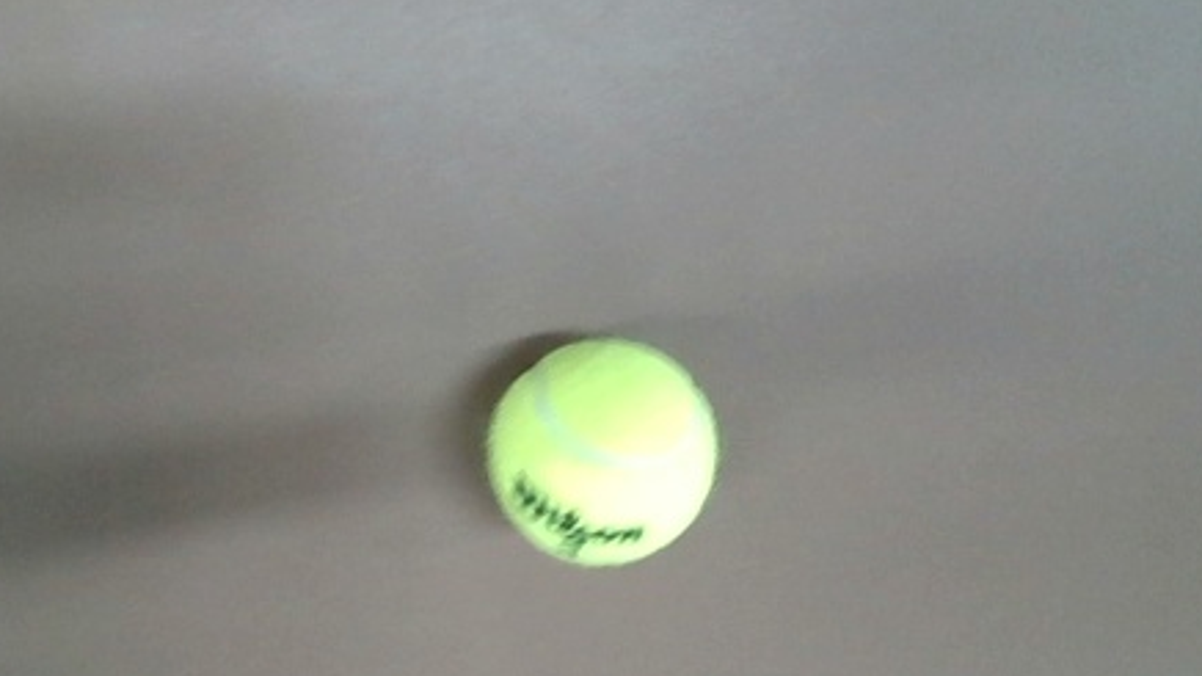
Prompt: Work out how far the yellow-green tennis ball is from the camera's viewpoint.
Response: approx. 30.1 cm

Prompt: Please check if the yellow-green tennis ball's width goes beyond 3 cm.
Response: yes

